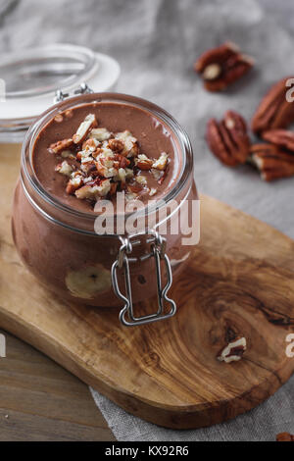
### Looking at this photo, what's the depth of the metal wire clasp at (161, 291) (centimetres)? Just the number.
41.5

### Which is the far one, the glass jar at (108, 252) or the whole pecan nut at (222, 66)?
whole pecan nut

### Given the banana slice at (88, 281) and pixel (11, 99), return the one farther from the camera.
pixel (11, 99)

